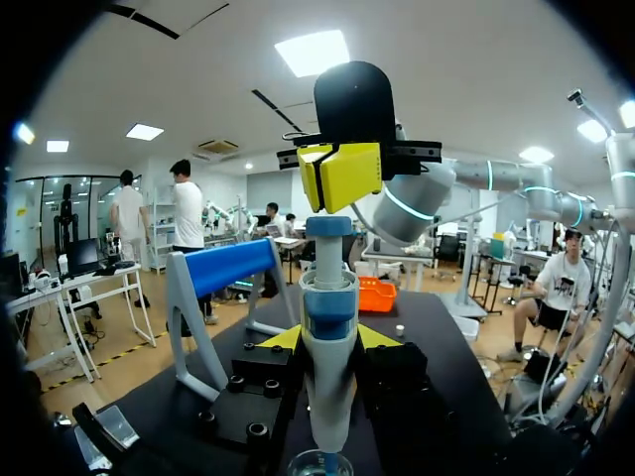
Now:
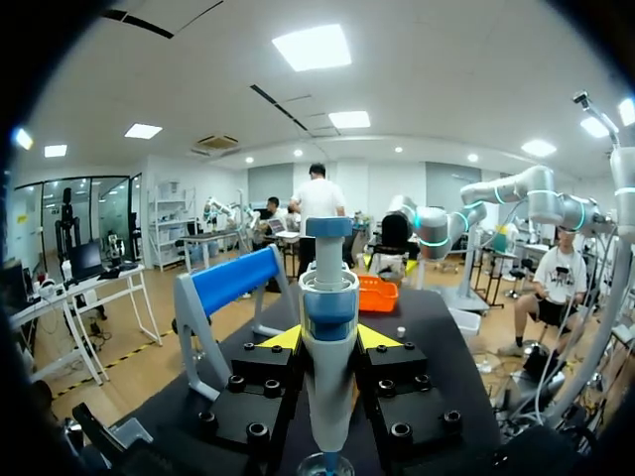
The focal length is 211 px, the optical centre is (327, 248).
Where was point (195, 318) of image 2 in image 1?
[187, 303]
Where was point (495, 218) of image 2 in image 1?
[493, 226]
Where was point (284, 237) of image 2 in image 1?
[281, 243]
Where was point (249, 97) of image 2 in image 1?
[250, 102]
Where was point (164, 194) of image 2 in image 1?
[163, 197]
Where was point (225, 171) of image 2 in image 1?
[225, 176]
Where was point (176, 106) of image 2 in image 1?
[178, 108]
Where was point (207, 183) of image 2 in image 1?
[206, 188]
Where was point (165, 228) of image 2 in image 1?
[163, 231]
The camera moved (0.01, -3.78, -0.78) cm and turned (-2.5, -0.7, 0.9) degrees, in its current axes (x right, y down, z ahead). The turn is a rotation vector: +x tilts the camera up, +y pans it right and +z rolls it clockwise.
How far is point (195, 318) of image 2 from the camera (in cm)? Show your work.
Same point in image 1: (187, 303)
Lens distortion: too large to triangulate
Estimated depth ≈ 24.9 cm
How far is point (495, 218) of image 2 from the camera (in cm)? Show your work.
Same point in image 1: (493, 226)
Lens distortion: too large to triangulate
Estimated depth ≈ 458.8 cm
